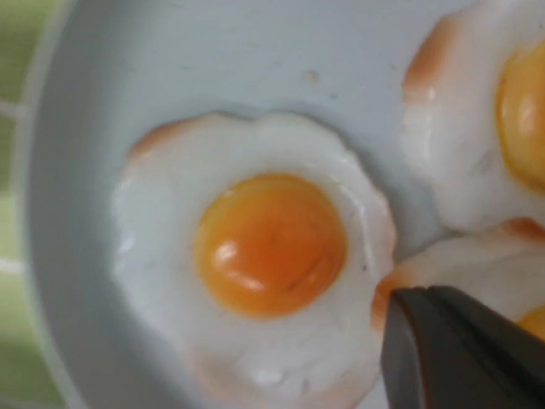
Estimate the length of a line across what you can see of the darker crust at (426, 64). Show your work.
Actual span ≈ 2.0 cm
Opposite edges: (412, 104), (444, 17)
Span in the image = √((444 - 412)² + (104 - 17)²) = 93 px
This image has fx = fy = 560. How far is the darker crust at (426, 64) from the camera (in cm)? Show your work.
Depth = focal length × actual span / span in the image = 560 × 2.0 / 93 = 12.0 cm
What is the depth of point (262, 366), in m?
0.142
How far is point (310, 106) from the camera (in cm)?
13.1
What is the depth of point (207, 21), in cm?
12.4
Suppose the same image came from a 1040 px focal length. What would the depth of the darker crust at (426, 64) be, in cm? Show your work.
Depth = focal length × actual span / span in the image = 1040 × 2.0 / 93 = 22.4 cm
